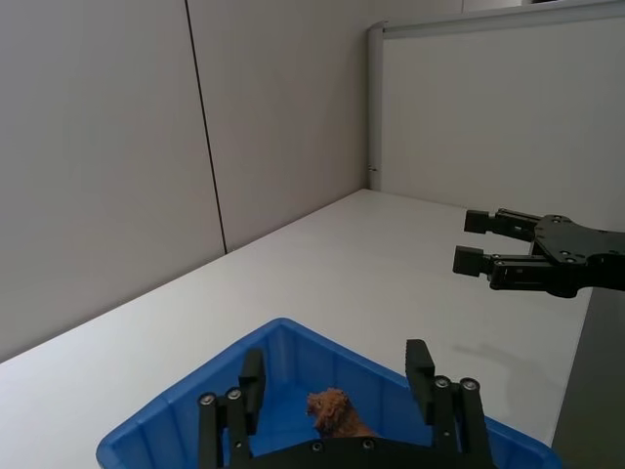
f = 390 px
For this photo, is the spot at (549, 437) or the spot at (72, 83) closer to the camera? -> The spot at (549, 437).
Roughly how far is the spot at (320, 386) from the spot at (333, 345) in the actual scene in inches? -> 1.9 inches.
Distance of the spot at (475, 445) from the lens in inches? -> 5.3 inches.
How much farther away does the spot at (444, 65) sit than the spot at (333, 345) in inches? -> 15.4 inches.
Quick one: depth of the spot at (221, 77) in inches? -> 22.3 inches.
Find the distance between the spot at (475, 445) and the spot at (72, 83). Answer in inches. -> 19.2 inches.
